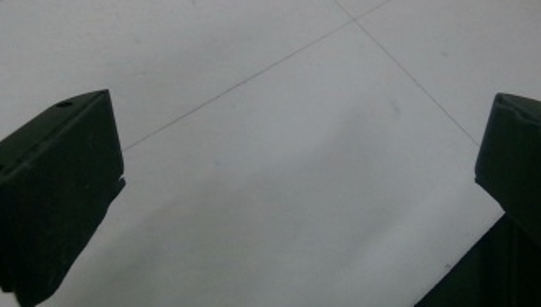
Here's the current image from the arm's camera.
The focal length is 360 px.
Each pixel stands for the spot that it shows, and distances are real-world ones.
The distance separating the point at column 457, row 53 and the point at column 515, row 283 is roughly 107 millimetres.
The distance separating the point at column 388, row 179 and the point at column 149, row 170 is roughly 94 millimetres.
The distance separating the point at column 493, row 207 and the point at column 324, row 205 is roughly 71 millimetres.
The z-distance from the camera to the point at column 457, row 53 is 175 millimetres.
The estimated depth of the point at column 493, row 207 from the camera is 145 millimetres.
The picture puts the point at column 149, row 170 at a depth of 136 millimetres.
